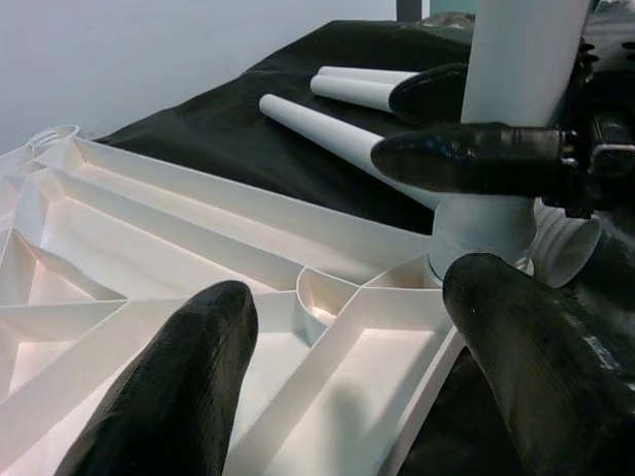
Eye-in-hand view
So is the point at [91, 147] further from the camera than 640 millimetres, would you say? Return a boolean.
false
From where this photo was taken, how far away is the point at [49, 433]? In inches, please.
Roughly 8.0 inches.
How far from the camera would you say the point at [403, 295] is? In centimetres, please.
The depth is 22.2 centimetres.
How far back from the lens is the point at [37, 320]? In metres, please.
The point at [37, 320] sits about 0.254 metres away.
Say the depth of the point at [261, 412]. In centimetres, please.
19.0 centimetres or so.
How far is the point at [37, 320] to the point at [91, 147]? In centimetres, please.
~24.0 centimetres
